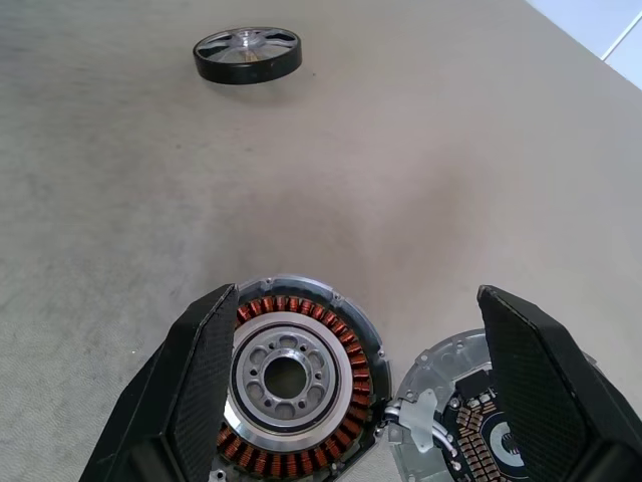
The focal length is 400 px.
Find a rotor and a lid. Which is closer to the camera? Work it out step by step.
Rotor: at (248, 55), depth ~ 29.7 cm
Lid: at (471, 423), depth ~ 15.1 cm
Depths: 15.1 < 29.7
Answer: lid
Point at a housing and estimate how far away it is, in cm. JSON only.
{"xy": [292, 386], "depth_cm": 16.4}
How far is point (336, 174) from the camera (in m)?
0.277
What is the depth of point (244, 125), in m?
0.290
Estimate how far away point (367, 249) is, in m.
0.242
